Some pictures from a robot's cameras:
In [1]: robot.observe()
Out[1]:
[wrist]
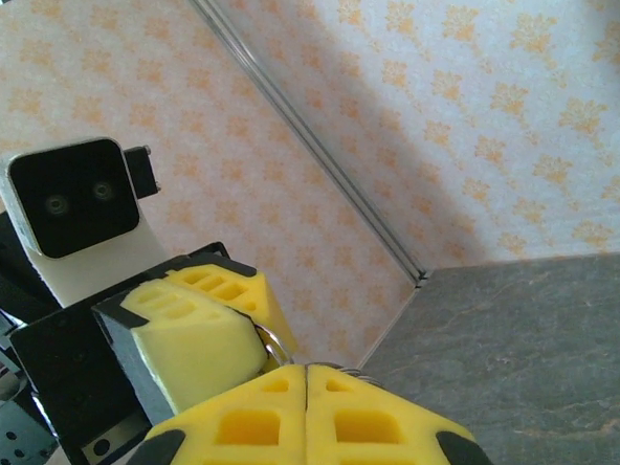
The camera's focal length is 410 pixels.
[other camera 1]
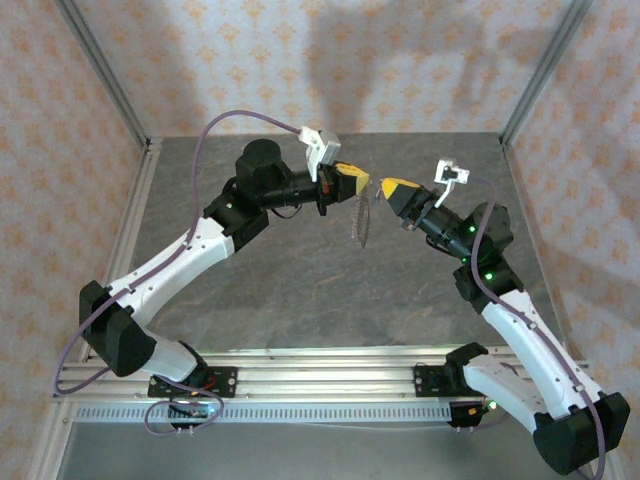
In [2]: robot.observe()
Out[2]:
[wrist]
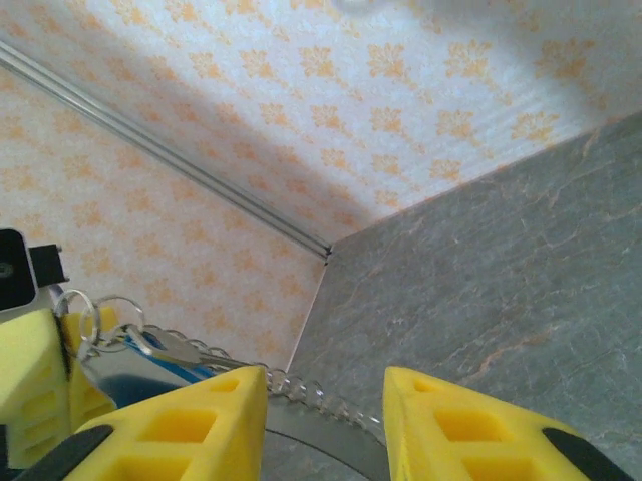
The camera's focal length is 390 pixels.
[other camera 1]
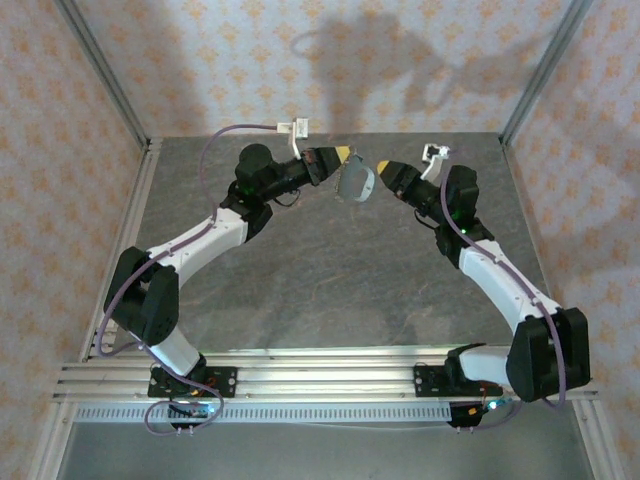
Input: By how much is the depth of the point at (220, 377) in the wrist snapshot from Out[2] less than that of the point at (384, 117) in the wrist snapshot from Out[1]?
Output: 67.4 cm
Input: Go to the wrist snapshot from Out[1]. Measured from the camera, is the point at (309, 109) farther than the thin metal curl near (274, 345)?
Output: yep
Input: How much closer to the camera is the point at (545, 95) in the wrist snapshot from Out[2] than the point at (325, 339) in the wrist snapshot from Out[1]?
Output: 45.4 cm
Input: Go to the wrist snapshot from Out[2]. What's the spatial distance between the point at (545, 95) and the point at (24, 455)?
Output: 52.5 cm
